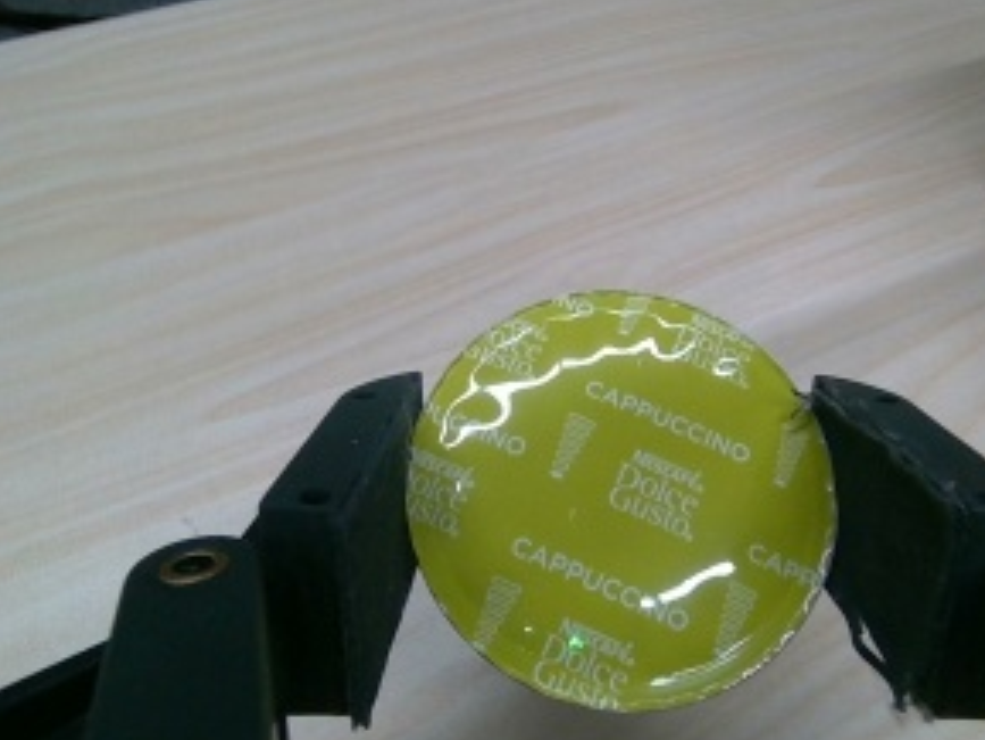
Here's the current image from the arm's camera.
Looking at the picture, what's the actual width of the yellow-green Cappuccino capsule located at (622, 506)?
About 4.6 cm.

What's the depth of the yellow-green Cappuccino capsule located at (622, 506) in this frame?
About 7.7 cm from the camera.

